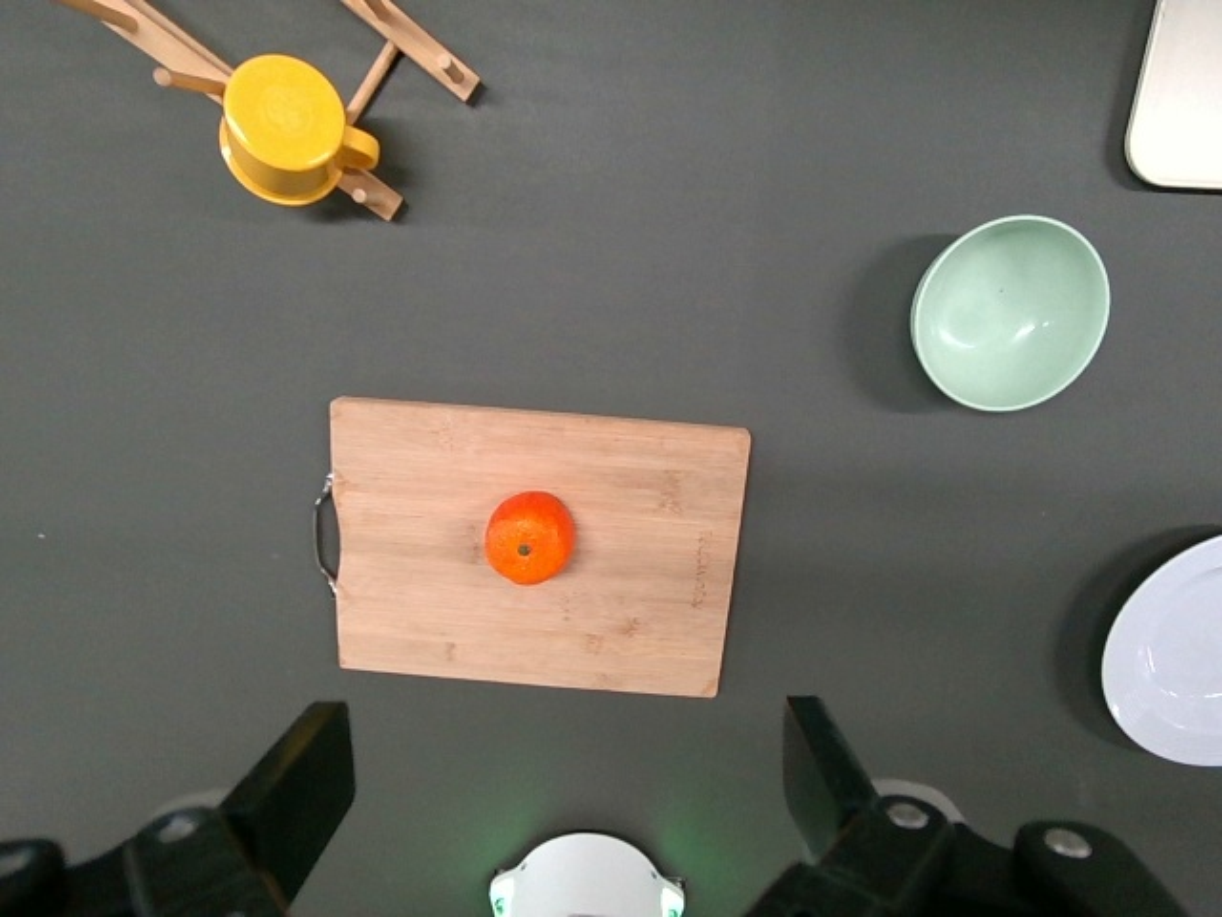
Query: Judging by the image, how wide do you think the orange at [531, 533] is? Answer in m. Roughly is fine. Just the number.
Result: 0.07
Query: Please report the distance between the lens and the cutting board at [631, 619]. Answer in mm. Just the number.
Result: 625
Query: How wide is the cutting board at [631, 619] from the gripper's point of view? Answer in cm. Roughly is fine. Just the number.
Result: 33
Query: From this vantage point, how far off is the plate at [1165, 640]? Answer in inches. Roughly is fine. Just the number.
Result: 24
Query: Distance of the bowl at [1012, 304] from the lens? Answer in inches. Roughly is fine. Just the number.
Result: 22
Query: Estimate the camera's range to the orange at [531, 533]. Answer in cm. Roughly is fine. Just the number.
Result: 55
